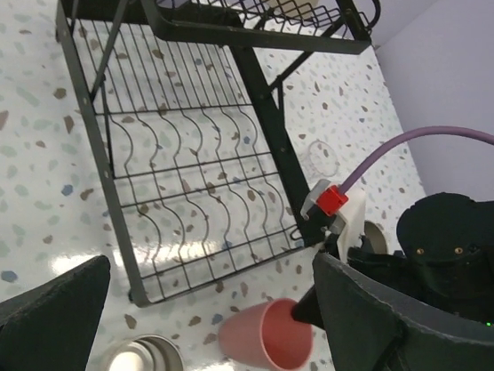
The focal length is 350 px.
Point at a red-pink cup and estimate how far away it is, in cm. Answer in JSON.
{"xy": [272, 342], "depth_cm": 42.0}
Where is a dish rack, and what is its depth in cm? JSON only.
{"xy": [204, 184], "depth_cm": 51.6}
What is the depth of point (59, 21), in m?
0.439
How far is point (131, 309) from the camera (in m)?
0.411
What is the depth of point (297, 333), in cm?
40.2
